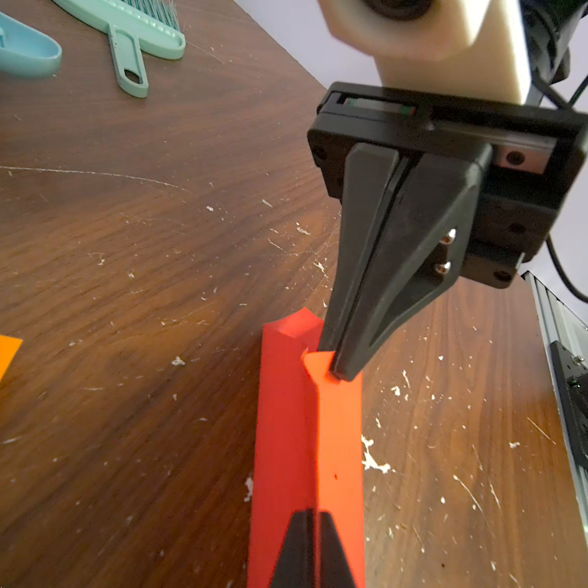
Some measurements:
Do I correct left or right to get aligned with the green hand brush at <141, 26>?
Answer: Left
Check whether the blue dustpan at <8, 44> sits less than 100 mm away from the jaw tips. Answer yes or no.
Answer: No
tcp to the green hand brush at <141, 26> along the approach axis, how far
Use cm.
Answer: 32.5 cm
